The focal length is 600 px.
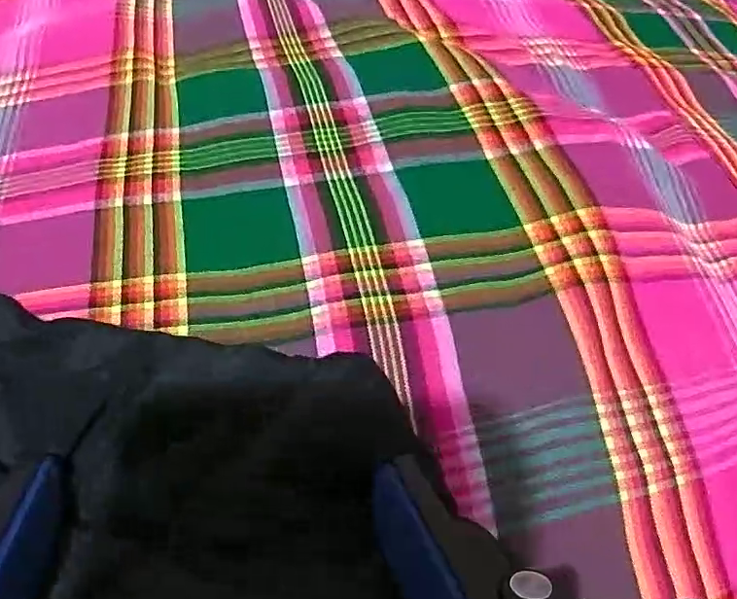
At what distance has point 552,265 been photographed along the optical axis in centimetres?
18.5

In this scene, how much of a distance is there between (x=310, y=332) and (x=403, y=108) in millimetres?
108

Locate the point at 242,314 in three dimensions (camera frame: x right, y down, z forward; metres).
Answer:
(-0.036, 0.004, 0.170)

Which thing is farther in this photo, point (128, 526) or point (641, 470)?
point (641, 470)

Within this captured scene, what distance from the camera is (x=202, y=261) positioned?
0.181 m

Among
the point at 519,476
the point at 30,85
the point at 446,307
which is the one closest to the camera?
the point at 519,476

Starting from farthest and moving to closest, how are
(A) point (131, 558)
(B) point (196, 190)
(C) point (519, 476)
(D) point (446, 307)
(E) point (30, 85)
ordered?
(E) point (30, 85), (B) point (196, 190), (D) point (446, 307), (C) point (519, 476), (A) point (131, 558)

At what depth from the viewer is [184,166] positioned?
20.6 cm

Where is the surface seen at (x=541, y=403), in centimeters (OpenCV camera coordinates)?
(4.8, 2.7, 15.8)

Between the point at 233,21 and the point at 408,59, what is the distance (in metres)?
0.091

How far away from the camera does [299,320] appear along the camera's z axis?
6.70 inches

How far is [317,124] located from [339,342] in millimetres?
98

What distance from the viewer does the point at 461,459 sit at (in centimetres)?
14.7

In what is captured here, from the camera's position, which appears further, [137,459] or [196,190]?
[196,190]

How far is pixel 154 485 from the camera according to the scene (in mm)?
112

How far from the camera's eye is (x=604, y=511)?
0.460ft

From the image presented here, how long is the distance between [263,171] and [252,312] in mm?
61

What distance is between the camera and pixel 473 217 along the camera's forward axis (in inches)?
7.76

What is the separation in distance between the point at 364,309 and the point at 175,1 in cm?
21.6

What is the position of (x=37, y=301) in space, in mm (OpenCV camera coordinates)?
(-103, 0, 167)

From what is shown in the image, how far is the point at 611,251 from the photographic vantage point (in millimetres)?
190

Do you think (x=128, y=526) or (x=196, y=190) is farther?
(x=196, y=190)

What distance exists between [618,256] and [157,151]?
6.68 inches
